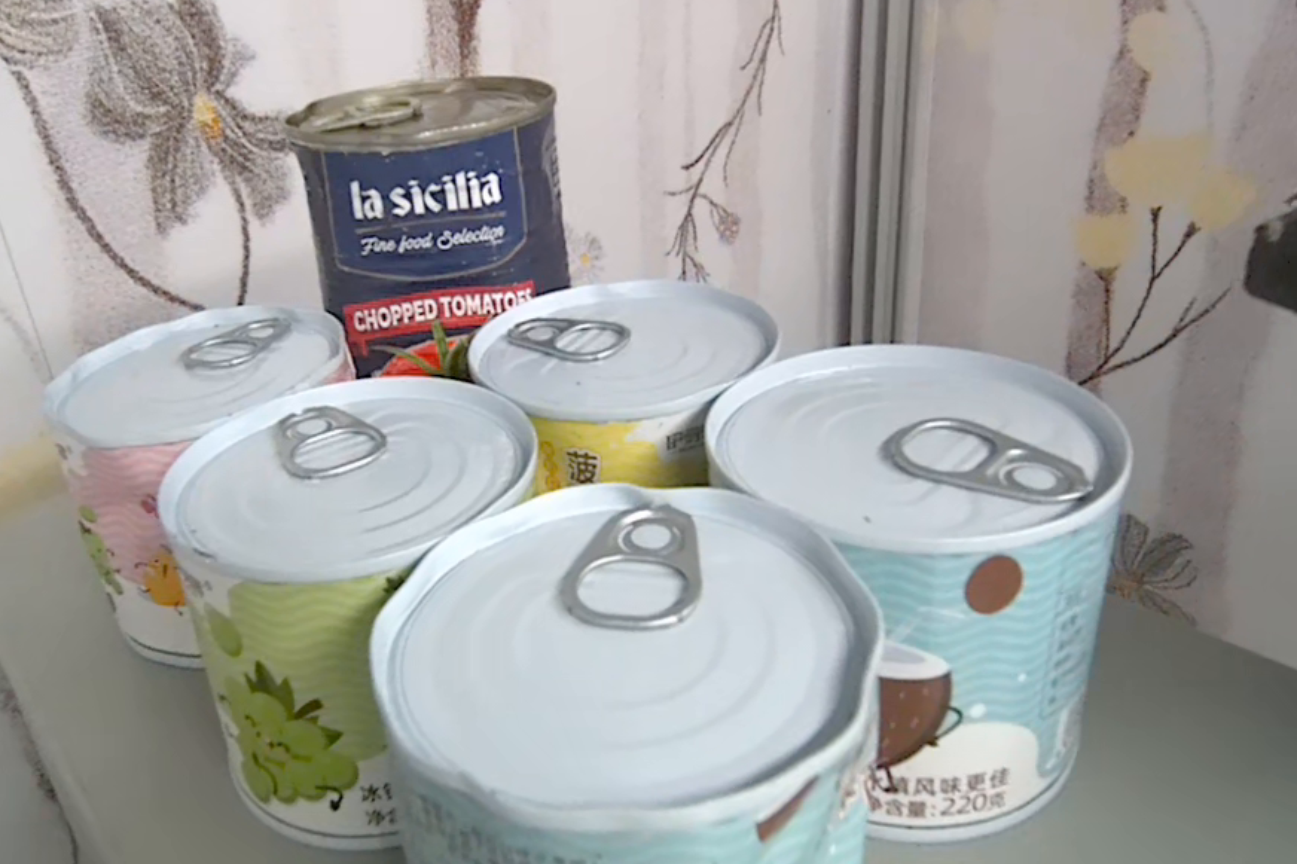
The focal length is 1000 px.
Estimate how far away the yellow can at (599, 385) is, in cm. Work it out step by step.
Actual span ≈ 5.5 cm
Endpoints: (488, 389), (734, 381)
Span in the image = √((734 - 488)² + (389 - 381)²) = 246 px
Distance = focal length × actual span / span in the image = 1000 × 5.5 / 246 = 22.4 cm
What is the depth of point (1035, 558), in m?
0.16
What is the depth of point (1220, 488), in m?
0.69
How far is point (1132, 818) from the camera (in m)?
0.18
